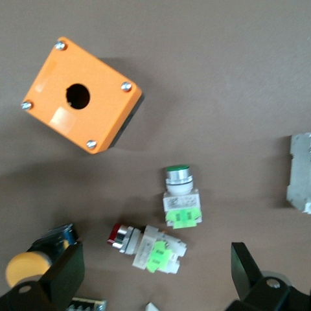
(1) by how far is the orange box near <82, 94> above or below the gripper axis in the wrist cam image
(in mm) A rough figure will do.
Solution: 108 mm up.
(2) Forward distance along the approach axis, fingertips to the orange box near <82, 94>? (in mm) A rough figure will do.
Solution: 72 mm.
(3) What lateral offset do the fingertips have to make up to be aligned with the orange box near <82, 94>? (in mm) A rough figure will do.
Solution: 70 mm left.
